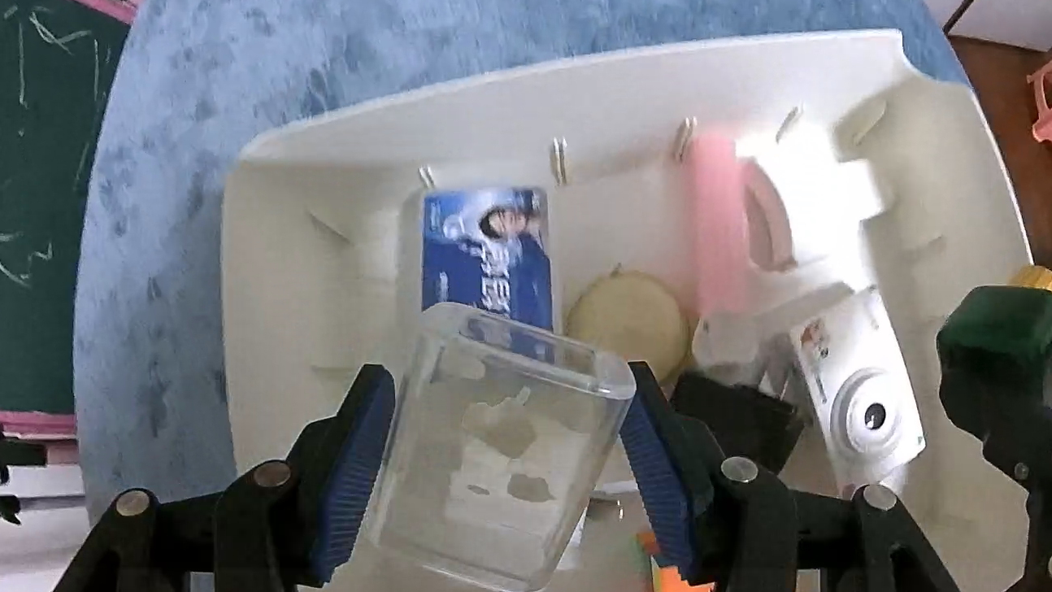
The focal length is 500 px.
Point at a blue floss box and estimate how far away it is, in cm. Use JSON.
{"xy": [483, 237], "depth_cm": 19.2}
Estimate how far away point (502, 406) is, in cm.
11.0
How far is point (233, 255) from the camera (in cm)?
15.4
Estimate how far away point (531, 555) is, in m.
0.108
